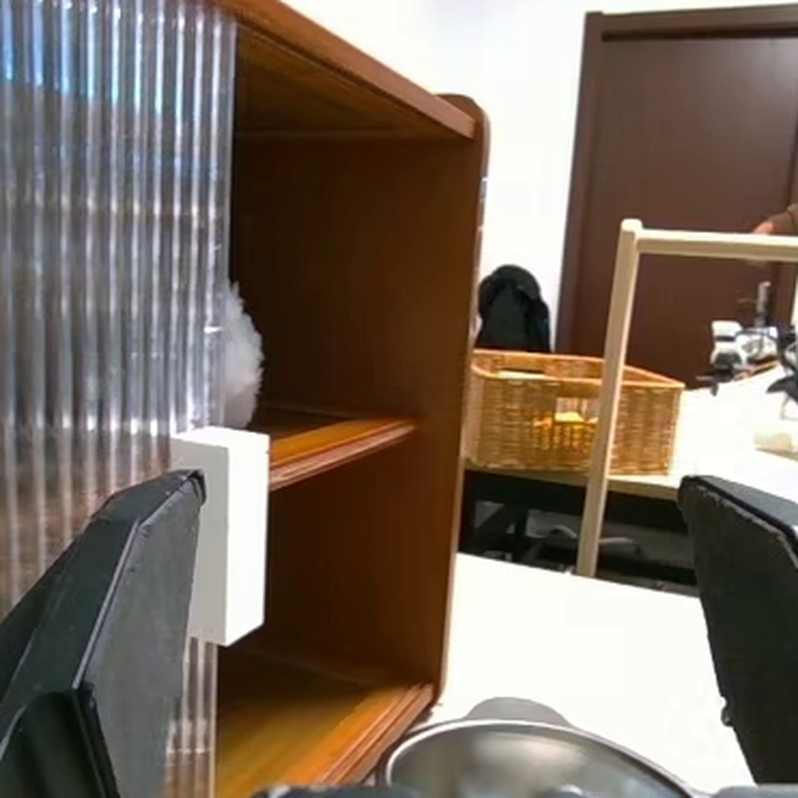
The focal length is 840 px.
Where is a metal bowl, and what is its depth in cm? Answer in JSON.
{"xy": [497, 766], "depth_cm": 37.9}
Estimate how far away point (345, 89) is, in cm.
35.8
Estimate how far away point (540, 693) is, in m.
0.509
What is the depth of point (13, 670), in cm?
7.2
